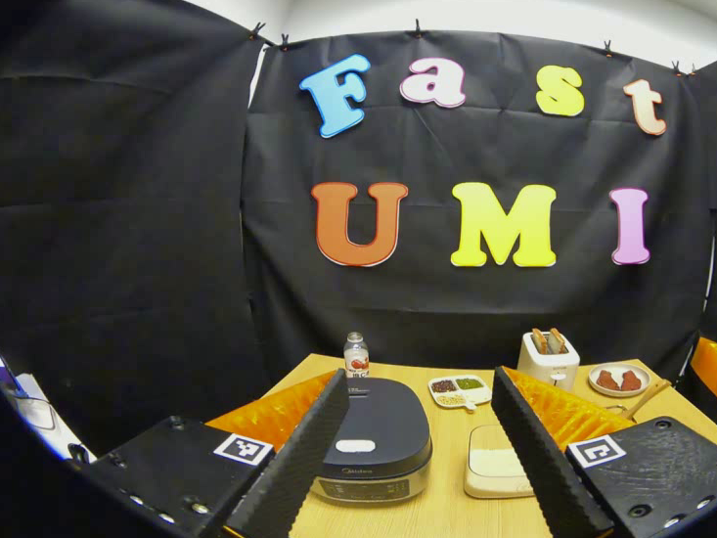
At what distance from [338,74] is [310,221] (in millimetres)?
601

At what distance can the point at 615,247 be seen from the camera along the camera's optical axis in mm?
714

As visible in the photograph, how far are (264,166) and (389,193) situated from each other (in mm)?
456

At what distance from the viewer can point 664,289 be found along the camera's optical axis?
623mm

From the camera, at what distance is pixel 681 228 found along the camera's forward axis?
573 millimetres

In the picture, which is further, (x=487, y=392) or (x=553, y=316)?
(x=553, y=316)

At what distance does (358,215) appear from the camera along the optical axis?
0.964 m

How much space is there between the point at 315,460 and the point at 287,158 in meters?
1.050

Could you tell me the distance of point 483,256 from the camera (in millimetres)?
880

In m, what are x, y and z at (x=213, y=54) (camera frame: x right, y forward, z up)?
(-0.560, 0.730, 0.769)

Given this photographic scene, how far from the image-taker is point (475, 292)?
893mm

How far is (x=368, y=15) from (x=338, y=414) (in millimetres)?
1401

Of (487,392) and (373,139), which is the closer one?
(487,392)

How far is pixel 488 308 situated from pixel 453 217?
1.104 feet

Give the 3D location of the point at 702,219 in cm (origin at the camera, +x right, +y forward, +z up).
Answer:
(106.5, 51.1, 14.6)

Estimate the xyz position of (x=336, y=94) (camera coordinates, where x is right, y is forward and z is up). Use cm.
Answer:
(-11.3, 91.6, 66.5)

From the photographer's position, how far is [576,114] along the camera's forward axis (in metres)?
0.700

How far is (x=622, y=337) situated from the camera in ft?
2.335

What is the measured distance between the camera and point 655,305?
642mm

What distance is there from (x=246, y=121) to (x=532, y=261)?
1.113m
